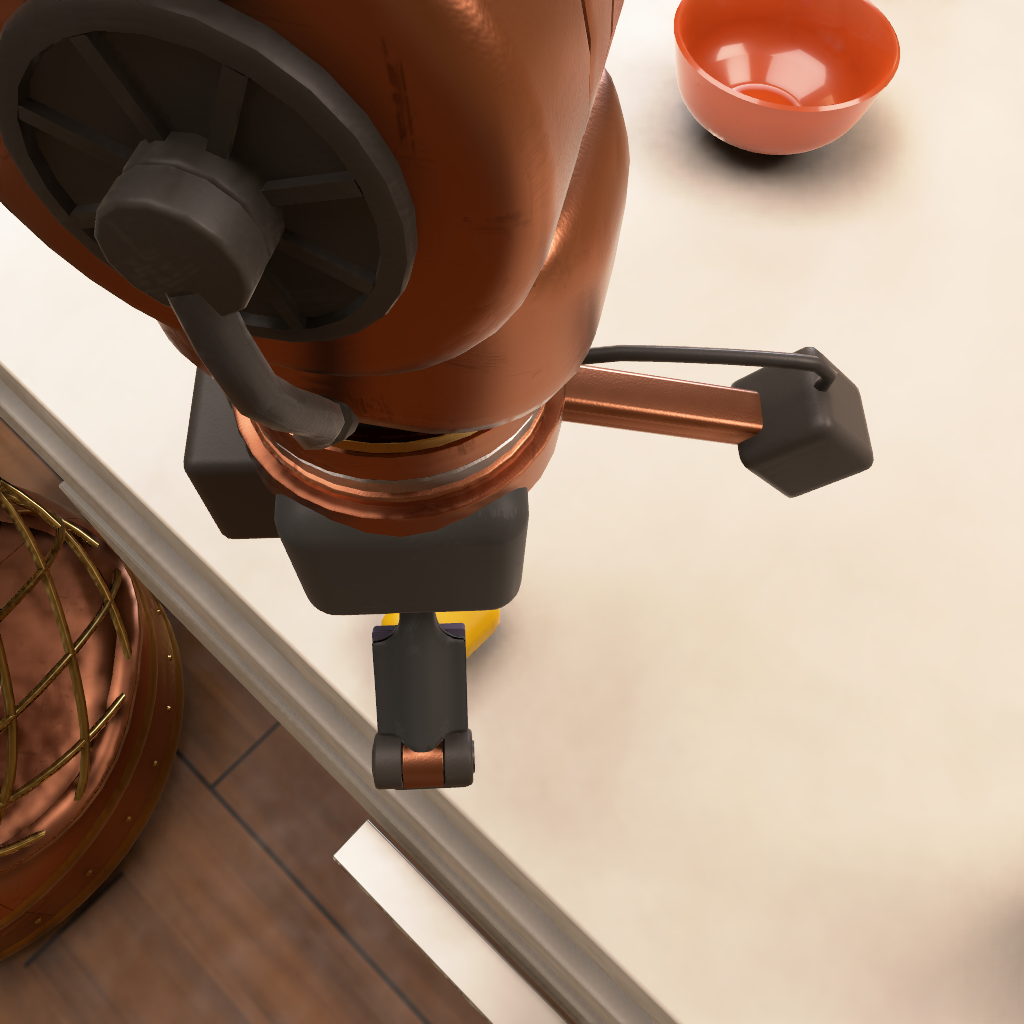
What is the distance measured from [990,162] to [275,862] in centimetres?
98.1

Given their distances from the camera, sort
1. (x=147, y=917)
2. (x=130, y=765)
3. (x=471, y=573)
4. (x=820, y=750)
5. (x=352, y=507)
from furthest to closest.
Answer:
(x=147, y=917) → (x=130, y=765) → (x=820, y=750) → (x=471, y=573) → (x=352, y=507)

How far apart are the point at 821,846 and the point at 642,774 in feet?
0.238

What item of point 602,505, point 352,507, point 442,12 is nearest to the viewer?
point 442,12

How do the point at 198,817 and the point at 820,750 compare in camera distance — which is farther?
the point at 198,817

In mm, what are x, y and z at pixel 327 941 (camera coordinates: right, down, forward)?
(-210, 488, 996)

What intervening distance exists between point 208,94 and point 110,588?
3.143ft

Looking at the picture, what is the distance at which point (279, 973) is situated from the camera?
3.216 feet

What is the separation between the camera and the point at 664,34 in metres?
0.565

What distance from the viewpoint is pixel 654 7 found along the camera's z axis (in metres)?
0.578

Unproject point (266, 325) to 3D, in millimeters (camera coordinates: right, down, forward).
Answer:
(-29, -22, 104)

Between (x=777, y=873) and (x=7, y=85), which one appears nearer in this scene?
(x=7, y=85)

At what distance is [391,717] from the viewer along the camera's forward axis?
229 millimetres

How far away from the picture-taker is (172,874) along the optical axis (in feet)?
3.357

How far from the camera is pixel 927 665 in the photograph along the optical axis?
1.226 feet

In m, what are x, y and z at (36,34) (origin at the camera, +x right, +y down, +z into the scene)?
(-0.040, -0.041, 0.075)

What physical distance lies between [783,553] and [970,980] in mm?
176

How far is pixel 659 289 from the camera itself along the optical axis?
1.528ft

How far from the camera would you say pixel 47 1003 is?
959 millimetres

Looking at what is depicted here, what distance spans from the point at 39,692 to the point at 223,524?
0.715 m

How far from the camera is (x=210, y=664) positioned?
114.1 centimetres

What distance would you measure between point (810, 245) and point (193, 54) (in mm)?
465

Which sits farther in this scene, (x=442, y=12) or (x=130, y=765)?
(x=130, y=765)
